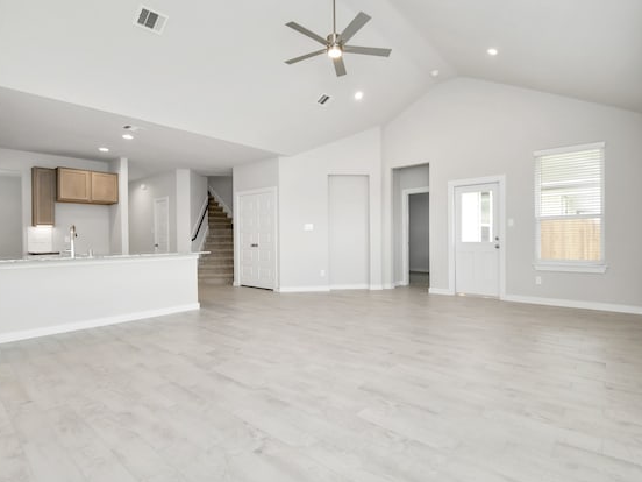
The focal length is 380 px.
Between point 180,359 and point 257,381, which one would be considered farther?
point 180,359

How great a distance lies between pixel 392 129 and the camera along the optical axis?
311 inches

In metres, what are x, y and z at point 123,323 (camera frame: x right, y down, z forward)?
(-2.61, 1.09, 5.11)

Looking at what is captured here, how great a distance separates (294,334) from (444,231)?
4.11m

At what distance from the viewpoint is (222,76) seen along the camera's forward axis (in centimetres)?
499

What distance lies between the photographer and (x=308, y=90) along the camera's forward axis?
592cm

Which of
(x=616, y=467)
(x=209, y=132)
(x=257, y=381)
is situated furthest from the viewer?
(x=209, y=132)

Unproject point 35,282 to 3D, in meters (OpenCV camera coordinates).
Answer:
(-3.31, 0.48, 4.52)

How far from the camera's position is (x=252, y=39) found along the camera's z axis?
4.62 metres

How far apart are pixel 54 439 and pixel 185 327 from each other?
8.50ft

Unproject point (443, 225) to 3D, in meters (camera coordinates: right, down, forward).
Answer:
(2.39, -0.30, 7.20)

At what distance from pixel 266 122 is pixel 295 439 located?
5335 millimetres

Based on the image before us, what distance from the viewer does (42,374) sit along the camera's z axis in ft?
10.7

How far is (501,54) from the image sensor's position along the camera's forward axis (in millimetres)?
5099

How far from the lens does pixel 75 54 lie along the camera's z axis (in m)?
4.01

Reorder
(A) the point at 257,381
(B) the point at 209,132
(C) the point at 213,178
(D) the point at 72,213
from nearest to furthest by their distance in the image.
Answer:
(A) the point at 257,381 < (B) the point at 209,132 < (D) the point at 72,213 < (C) the point at 213,178

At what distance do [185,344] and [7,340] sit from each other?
6.66 feet

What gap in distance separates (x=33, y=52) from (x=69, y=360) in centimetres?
304

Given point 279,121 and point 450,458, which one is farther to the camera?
point 279,121

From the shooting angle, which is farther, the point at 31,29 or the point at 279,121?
the point at 279,121

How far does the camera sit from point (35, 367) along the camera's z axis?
11.3ft

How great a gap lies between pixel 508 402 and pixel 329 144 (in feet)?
20.6

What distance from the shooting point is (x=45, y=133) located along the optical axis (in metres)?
5.73
